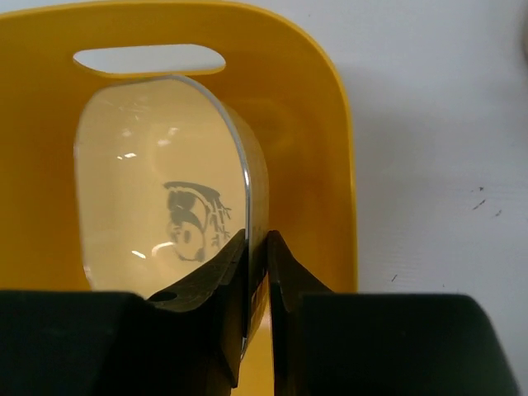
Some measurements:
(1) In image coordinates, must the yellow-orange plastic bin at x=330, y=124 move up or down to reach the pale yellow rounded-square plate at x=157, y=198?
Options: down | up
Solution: down
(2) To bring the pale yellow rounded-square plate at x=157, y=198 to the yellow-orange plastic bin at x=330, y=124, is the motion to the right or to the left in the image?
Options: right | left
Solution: right
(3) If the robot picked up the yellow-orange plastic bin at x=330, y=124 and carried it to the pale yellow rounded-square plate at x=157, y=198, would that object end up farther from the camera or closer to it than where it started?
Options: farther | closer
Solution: farther
